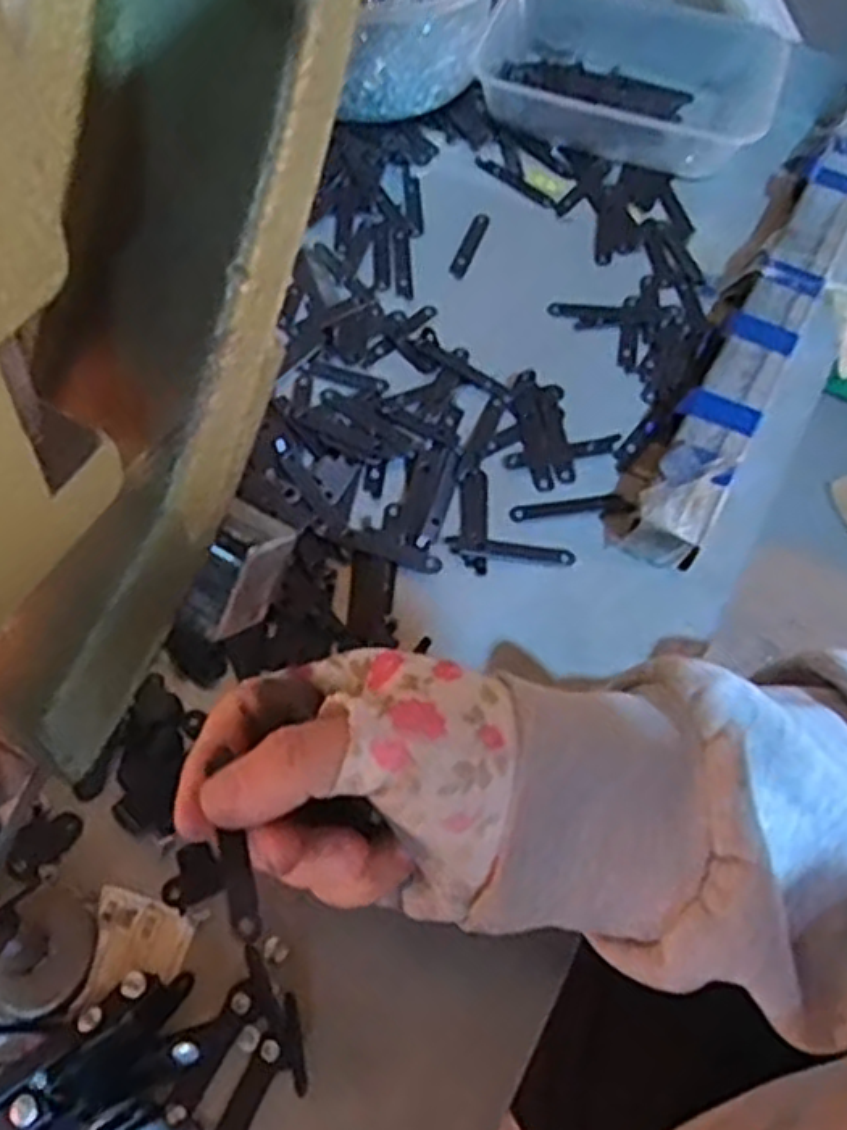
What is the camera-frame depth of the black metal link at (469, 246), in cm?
51.6
